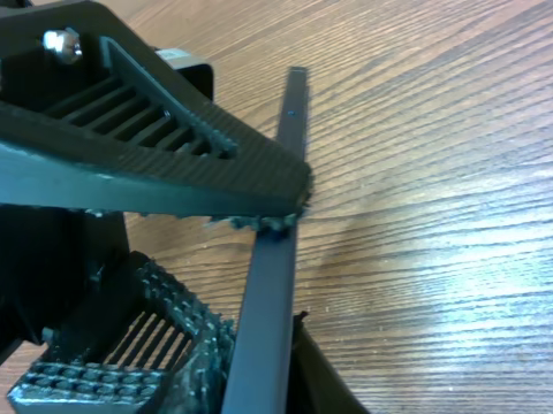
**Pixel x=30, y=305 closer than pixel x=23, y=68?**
No.

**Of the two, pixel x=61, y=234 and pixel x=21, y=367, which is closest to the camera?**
Pixel x=61, y=234.

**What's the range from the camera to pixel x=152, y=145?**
7.6 cm.

